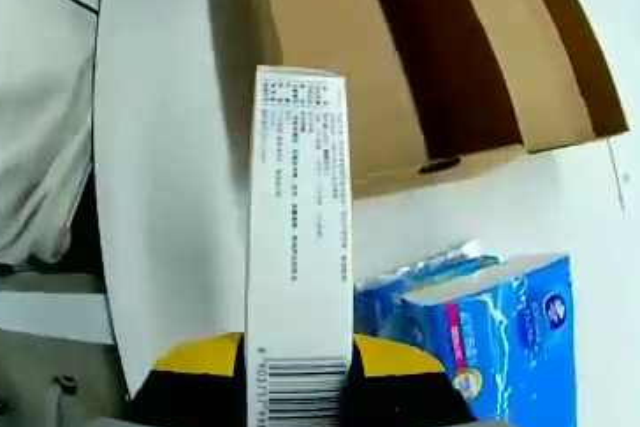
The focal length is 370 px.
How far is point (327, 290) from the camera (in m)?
0.091
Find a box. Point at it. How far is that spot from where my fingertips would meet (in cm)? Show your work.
Where the fingertips would meet: at (315, 321), depth: about 12.8 cm
Box: at (299, 238), depth: about 9.5 cm
Forward = object depth - fingertip depth = 9.5 - 12.8 = -3.3 cm
Right of the fingertips: about -0.7 cm
Down from the fingertips: about -3.8 cm
Distance = sqrt(forward^2 + right^2 + down^2) = sqrt((-3.3)^2 + (-0.7)^2 + (-3.8)^2) = 5.1 cm
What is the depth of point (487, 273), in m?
0.199
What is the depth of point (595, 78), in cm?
25.8
